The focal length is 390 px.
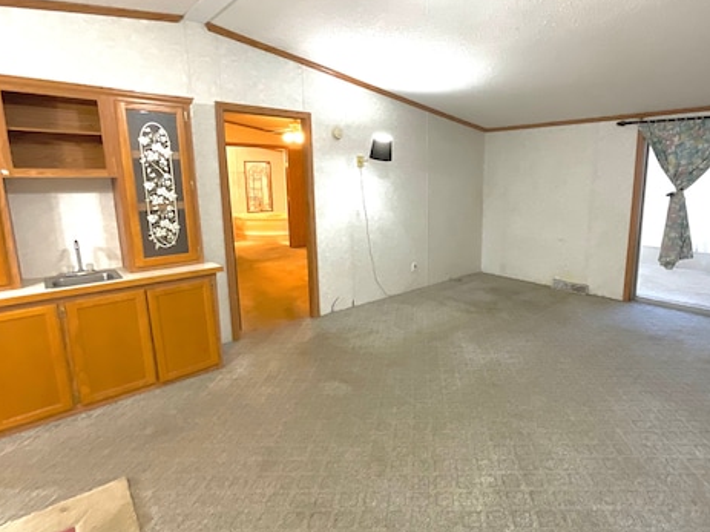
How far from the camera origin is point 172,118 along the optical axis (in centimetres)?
276

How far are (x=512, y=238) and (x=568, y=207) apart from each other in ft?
2.92

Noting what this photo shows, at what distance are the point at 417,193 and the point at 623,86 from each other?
2.35 metres

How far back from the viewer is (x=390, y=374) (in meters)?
2.85

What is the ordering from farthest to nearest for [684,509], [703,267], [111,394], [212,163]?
[703,267]
[212,163]
[111,394]
[684,509]

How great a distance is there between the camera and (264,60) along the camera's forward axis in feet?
11.0

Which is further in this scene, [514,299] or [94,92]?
[514,299]

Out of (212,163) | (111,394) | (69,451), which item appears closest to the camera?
(69,451)

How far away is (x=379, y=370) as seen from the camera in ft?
9.61

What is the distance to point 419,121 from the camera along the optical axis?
4.51 metres

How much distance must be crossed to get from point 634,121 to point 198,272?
14.6ft

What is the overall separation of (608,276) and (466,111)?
8.54 ft

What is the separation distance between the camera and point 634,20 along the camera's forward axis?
2.09 m

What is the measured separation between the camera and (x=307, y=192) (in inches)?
150

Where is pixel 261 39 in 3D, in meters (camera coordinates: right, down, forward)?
(-0.72, -1.84, 3.19)

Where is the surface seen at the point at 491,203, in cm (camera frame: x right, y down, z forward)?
(203, -93, 540)

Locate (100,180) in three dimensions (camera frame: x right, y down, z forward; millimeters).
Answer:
(-1683, -596, 2888)

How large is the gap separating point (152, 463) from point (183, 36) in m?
2.80

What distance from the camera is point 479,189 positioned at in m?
5.42

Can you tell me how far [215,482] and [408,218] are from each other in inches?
132

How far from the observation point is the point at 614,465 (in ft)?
5.93

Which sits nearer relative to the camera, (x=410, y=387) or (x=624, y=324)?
(x=410, y=387)

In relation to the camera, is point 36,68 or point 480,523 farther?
point 36,68
